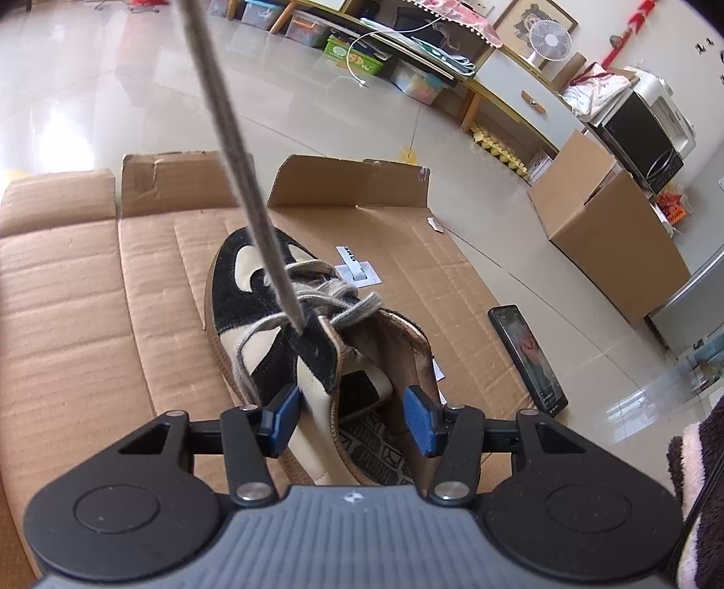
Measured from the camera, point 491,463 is 271 mm away.
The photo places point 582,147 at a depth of 767 mm.
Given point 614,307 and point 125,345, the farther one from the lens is point 614,307.
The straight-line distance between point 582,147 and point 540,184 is 229 mm.
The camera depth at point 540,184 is 982 mm.
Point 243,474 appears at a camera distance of 65 mm.
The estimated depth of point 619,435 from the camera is 452 mm.
